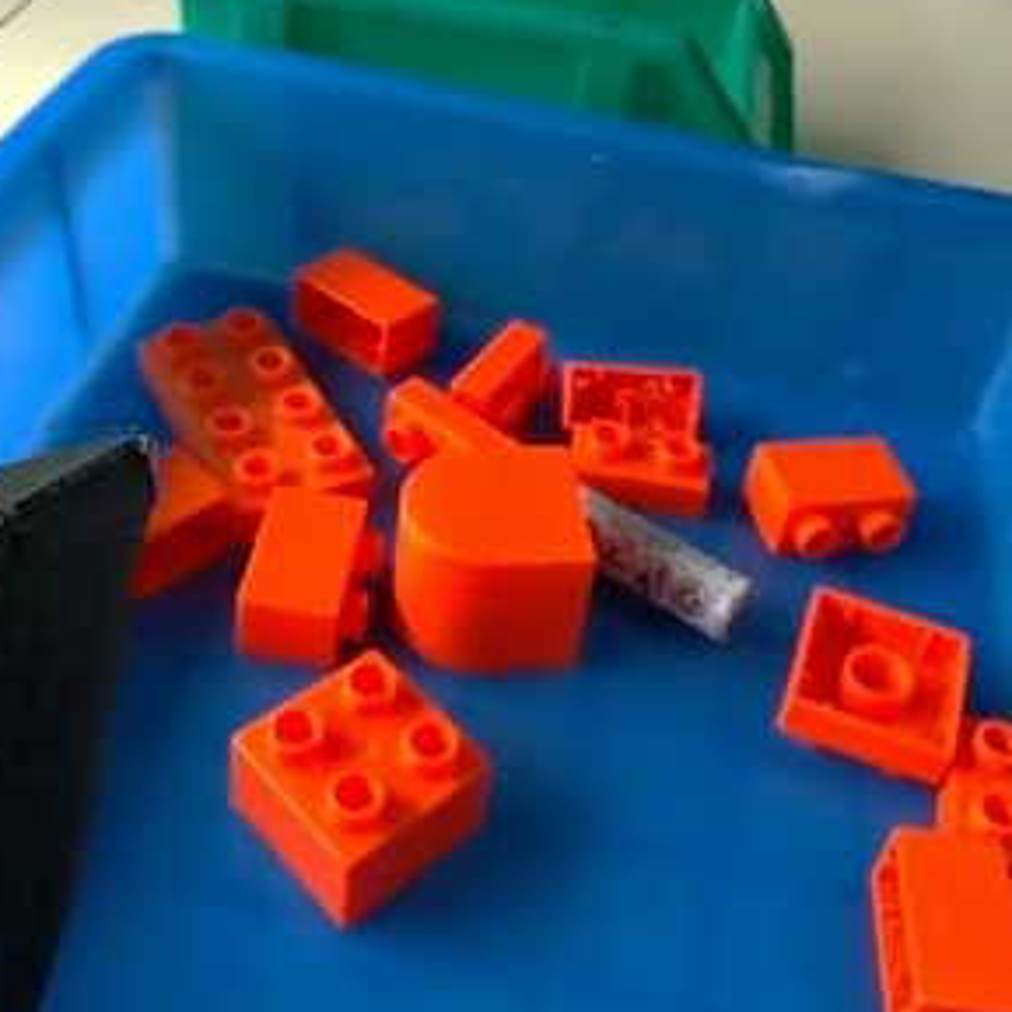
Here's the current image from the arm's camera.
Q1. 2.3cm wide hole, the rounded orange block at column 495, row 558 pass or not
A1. no

